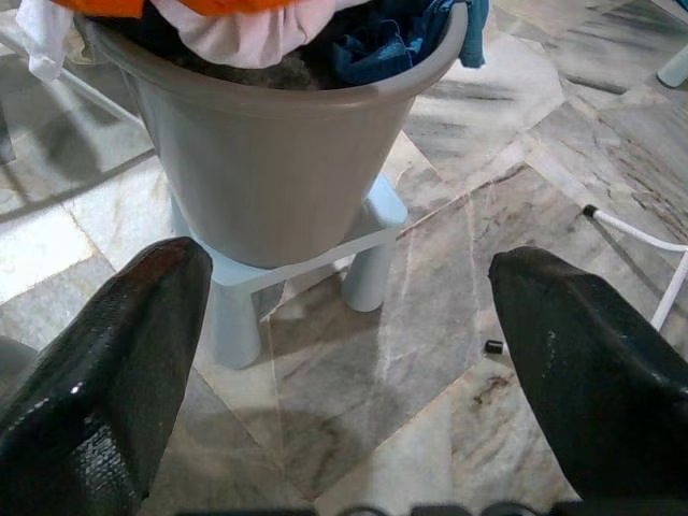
When you look at this photo, can you tell me which of the two, the pale blue plastic stool seen at x=321, y=258 or the grey laundry bucket seen at x=278, y=160, is positioned farther away from the camera that took it?
Answer: The pale blue plastic stool.
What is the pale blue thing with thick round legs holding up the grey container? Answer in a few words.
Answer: A plastic stool
How much more depth does point x=474, y=212 have than point x=522, y=443? No need to be exact.
Answer: 25 centimeters.
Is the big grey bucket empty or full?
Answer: The bucket is full, with fabric piled up to its rim.
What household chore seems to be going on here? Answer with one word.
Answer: Laundry
Between the pale blue plastic stool seen at x=321, y=258 and the grey laundry bucket seen at x=278, y=160, how far is it? No need to be exact.
Answer: 28 centimeters.
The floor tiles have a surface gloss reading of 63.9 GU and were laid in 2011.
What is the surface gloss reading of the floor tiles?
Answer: The floor tiles have a surface gloss reading of 63.9 GU.
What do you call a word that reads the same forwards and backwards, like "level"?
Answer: A word that reads the same both ways is called a palindrome.
